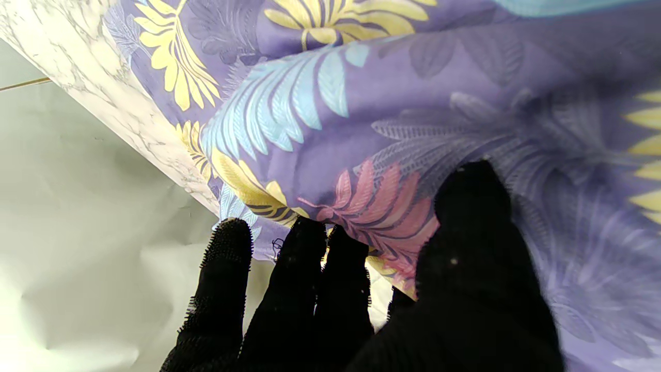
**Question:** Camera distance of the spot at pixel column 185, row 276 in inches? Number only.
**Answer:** 29.1

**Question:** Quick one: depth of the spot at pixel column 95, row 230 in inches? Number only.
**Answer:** 20.8

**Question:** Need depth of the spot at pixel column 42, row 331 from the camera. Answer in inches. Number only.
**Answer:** 18.9

